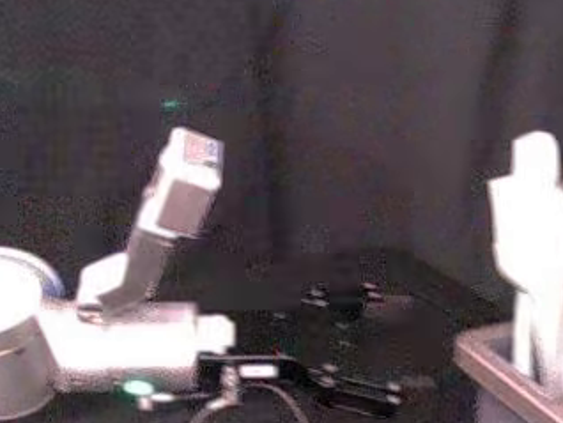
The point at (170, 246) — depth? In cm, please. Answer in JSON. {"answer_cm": 37.9}
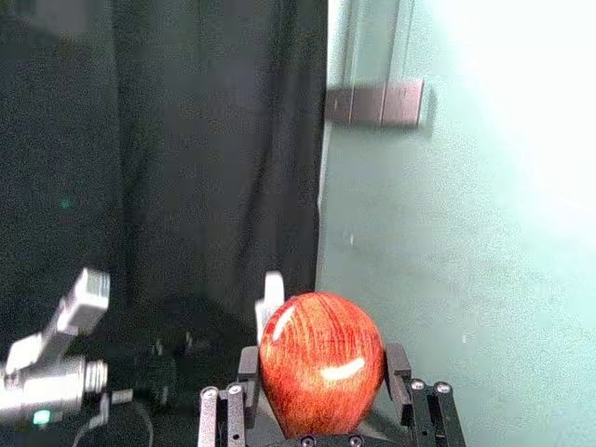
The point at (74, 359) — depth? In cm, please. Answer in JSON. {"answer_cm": 40.3}
